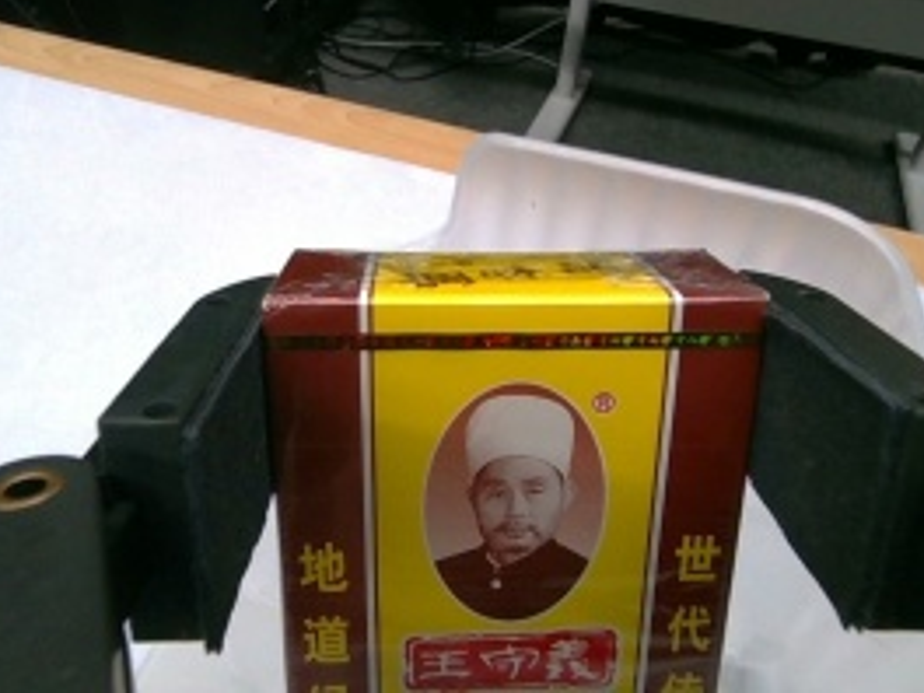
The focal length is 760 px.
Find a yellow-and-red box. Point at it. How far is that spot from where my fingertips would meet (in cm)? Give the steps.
Where the fingertips would meet: at (503, 316), depth ≈ 11.2 cm
Yellow-and-red box: at (512, 386), depth ≈ 8.7 cm
Ahead = object depth − fingertip depth = 8.7 − 11.2 = -2.5 cm
Right of the fingertips ≈ -0.1 cm
Down from the fingertips ≈ 0.7 cm
Straight-line distance = √(ahead² + right² + down²) = √((-2.5)² + (-0.1)² + 0.7²) = 2.6 cm
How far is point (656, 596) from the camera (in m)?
0.10
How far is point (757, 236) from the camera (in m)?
0.22
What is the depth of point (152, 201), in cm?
34.6
